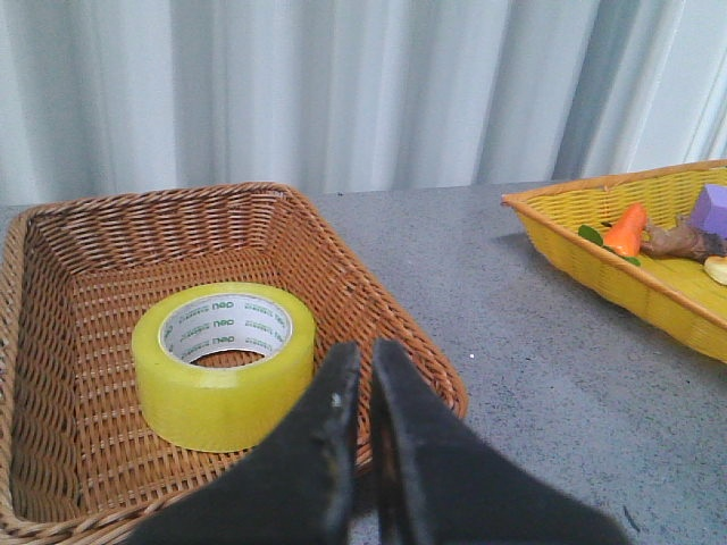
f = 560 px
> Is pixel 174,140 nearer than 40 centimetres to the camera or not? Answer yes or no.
No.
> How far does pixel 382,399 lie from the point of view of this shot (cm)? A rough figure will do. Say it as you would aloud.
Nine centimetres.
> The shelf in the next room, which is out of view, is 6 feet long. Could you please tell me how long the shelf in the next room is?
It is 6 feet long.
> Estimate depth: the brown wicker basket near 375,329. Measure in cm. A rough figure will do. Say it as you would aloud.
Thirty-eight centimetres.
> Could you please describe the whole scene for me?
A brown woven basket holding a roll of yellowish tape sits on a grey surface, with a yellow basket of colourful items to the right. Pale vertical folds or panels fill the background, and dark, blurry gripper fingers reach in from the bottom.
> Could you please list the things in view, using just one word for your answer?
Baskets
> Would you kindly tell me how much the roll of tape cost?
Sorry, the photo can't tell me that.
